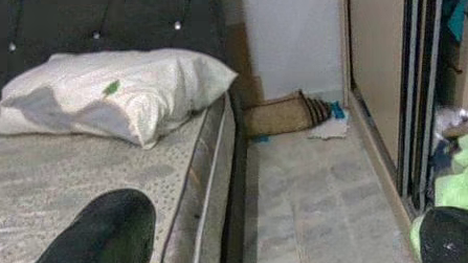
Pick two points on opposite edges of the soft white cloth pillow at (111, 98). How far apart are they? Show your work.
Real size ~ 61.7 cm
Edges: (2, 98), (216, 98)
Size in the image = 216 - 2 = 214 px
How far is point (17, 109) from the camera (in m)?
1.194
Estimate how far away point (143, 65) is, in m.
1.073
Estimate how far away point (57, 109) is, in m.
1.103
